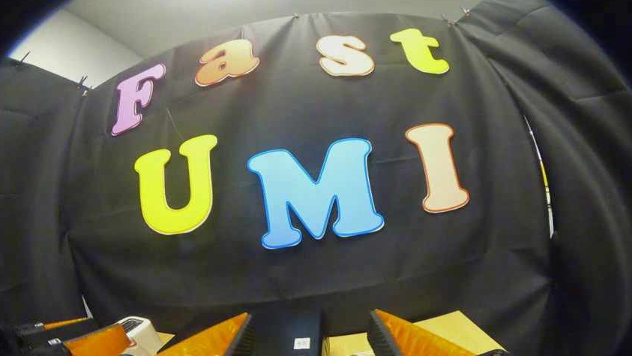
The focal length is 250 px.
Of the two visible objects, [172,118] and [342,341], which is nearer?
[342,341]

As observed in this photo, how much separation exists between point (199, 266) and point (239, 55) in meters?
0.791

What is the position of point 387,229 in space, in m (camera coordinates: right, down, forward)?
(0.197, 0.155, 0.626)

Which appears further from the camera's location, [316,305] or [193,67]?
[193,67]

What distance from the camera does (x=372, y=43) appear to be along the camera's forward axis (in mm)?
760

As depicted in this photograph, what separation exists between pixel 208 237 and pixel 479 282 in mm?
863

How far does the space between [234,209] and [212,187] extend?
0.098 metres

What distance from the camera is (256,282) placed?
0.586m

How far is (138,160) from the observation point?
0.630m

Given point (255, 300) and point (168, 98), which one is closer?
point (255, 300)

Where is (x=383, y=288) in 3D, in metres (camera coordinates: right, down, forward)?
(0.195, 0.343, 0.589)

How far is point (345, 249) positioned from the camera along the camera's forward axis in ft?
2.008

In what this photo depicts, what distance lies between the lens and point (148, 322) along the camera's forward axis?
1.451 ft

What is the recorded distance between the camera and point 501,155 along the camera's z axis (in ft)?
2.132

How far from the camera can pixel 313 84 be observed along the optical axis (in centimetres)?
70.8

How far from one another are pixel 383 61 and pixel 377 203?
56.8 cm

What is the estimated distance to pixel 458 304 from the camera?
0.570 metres

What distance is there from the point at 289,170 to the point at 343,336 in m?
0.563

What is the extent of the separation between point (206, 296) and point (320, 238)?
0.393m

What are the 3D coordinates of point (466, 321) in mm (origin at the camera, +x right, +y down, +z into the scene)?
(457, 444, 482)

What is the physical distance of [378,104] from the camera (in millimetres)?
703
